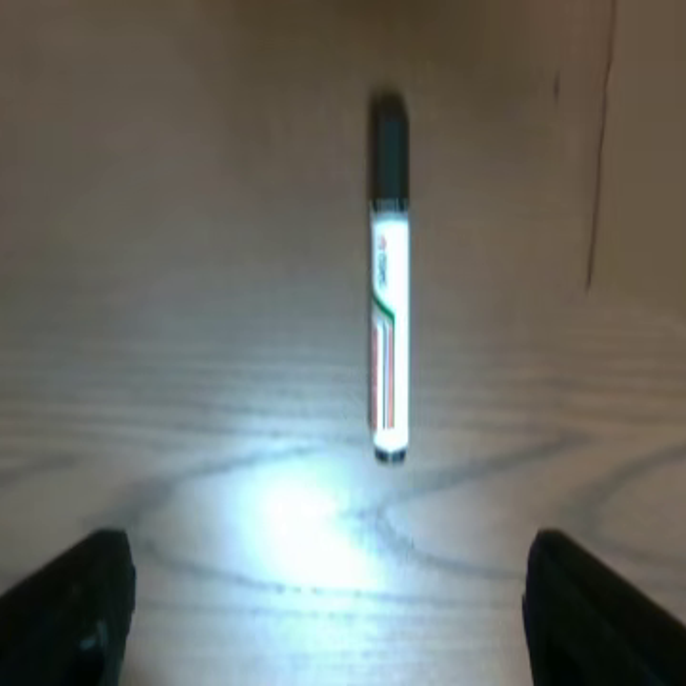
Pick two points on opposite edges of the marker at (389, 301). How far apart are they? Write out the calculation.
True size: about 14.4 cm
Edge pixels: (389, 94), (389, 462)
Apparent size = 462 - 94 = 368 px
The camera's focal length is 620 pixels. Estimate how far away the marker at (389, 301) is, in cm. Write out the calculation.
Depth = focal length * true size / apparent size = 620 * 14.4 / 368 = 24.3 cm
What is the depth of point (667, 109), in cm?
19.5
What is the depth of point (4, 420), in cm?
24.9
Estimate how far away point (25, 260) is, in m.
0.233
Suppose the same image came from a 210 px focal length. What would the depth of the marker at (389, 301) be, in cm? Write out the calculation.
Depth = focal length * true size / apparent size = 210 * 14.4 / 368 = 8.2 cm
